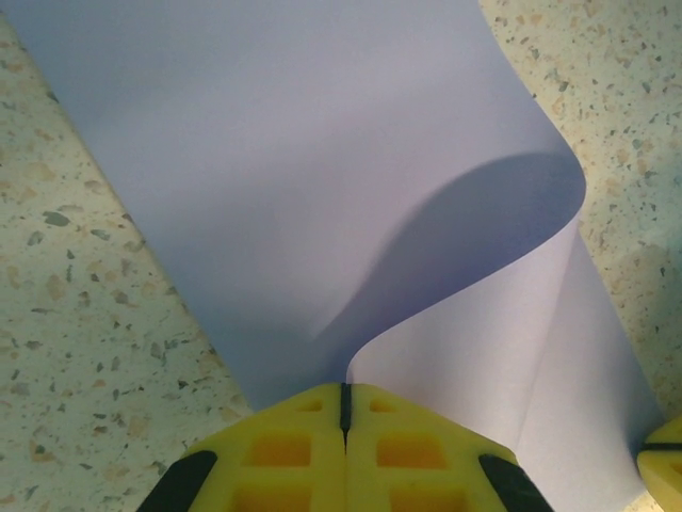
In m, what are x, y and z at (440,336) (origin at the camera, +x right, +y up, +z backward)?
(0.025, -0.020, -0.104)

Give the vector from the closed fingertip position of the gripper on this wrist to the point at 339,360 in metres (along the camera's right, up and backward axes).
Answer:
(-0.002, 0.008, -0.010)

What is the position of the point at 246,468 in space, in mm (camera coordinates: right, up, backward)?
(-14, -31, -59)

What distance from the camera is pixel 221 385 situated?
0.098 m

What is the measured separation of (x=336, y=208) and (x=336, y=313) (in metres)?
0.025

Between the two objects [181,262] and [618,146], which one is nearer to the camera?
[181,262]

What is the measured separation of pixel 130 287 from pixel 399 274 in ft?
0.207

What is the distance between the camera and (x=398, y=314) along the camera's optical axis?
0.346 ft

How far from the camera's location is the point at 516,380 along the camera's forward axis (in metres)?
0.108

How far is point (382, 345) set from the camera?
102 millimetres

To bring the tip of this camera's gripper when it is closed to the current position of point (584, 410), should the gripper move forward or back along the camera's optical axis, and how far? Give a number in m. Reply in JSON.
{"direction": "forward", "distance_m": 0.024}

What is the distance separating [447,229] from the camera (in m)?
0.107

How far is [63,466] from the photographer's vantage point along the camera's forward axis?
0.302ft

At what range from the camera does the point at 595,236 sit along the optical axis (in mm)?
115

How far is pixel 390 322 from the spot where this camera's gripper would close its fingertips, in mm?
24

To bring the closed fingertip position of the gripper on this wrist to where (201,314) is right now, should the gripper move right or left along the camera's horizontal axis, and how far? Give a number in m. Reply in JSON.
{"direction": "left", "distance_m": 0.033}

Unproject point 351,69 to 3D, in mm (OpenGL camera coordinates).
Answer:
(2, 45, -100)

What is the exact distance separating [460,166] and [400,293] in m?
0.036

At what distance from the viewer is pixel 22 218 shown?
88 mm

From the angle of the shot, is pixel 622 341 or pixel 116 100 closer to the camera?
pixel 116 100

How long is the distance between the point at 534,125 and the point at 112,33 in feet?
0.341

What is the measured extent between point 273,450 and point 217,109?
73 mm

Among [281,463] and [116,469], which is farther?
[116,469]

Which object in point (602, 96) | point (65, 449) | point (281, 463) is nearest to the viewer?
point (281, 463)

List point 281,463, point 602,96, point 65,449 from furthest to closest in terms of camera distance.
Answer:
point 602,96 → point 65,449 → point 281,463

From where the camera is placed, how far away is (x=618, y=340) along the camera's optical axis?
0.118 m

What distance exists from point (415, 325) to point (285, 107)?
6.1 centimetres
